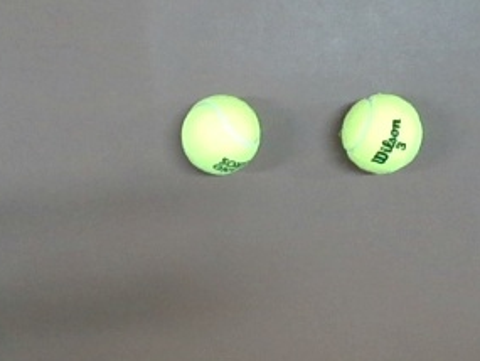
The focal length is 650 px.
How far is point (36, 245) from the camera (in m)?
0.613
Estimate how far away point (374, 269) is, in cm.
61.4
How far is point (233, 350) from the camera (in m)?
0.629
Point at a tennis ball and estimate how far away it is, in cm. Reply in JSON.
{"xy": [219, 134], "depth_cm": 53.4}
